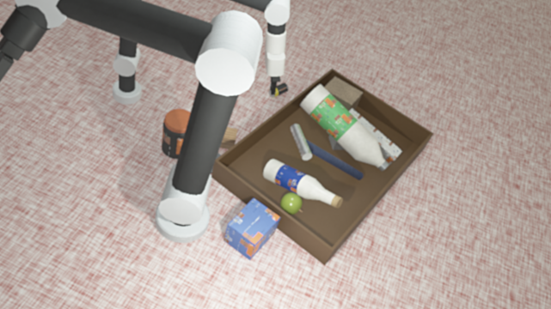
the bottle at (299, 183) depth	1.44 m
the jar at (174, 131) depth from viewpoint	1.46 m
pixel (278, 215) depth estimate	1.42 m
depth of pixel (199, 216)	1.29 m
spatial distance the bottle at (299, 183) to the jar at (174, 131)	0.37 m
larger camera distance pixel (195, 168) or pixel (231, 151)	Pixel (231, 151)
